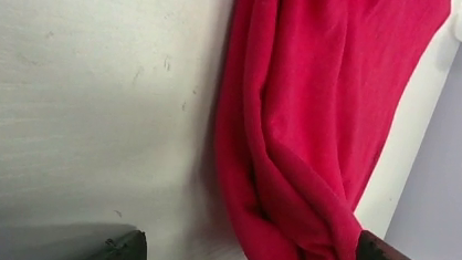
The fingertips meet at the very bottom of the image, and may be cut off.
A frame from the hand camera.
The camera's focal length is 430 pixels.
The left-right offset of the red cloth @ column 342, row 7 with respect to the end effector is 36 millimetres right.
Measured along the approach axis, the fingertips are short of the red cloth by 78 millimetres.
